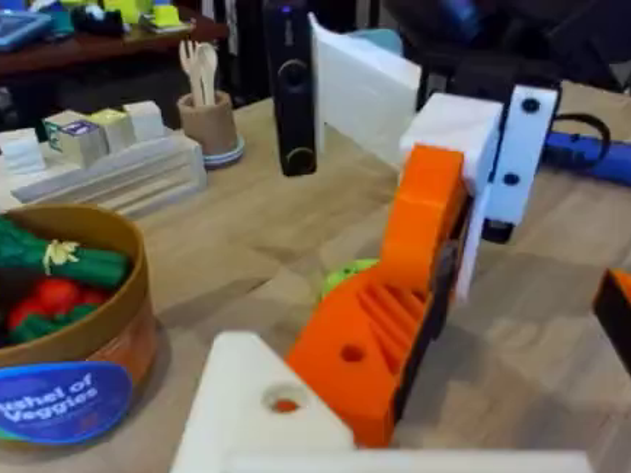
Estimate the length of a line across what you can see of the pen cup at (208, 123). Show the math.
Actual size: about 5.6 cm
Endpoints: (183, 128), (233, 119)
Size in pixels = sqrt((233 - 183)^2 + (128 - 119)^2) = 51 px
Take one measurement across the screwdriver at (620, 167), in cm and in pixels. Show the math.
Actual size: about 4.5 cm
Endpoints: (618, 183), (624, 143)
Size in pixels = sqrt((624 - 618)^2 + (183 - 143)^2) = 40 px
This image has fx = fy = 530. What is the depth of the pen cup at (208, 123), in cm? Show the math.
Depth = focal length * actual size / size in pixels = 530 * 5.6 / 51 = 58.2 cm
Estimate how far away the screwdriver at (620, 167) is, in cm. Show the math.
Depth = focal length * actual size / size in pixels = 530 * 4.5 / 40 = 59.6 cm
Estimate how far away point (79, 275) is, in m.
0.33
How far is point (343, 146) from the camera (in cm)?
67.3
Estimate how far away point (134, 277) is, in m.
0.30
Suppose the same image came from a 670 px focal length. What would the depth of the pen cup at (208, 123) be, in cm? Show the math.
Depth = focal length * actual size / size in pixels = 670 * 5.6 / 51 = 73.6 cm
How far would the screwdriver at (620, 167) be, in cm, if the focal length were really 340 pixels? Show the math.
Depth = focal length * actual size / size in pixels = 340 * 4.5 / 40 = 38.2 cm
